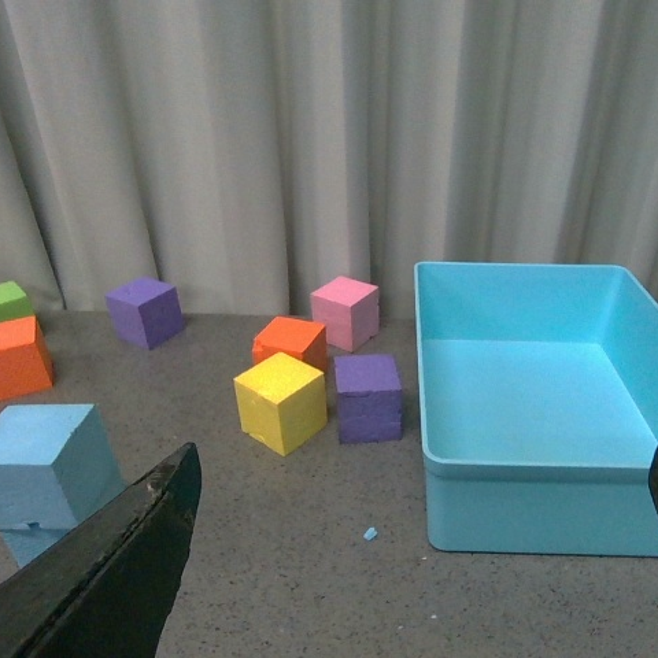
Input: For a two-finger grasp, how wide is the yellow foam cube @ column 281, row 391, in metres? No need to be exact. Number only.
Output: 0.09
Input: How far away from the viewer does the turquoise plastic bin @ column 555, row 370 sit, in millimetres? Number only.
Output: 609
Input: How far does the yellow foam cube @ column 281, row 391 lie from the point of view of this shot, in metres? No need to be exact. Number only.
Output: 0.48
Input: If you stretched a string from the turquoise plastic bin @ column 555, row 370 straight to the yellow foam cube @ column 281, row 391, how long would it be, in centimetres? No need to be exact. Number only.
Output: 31
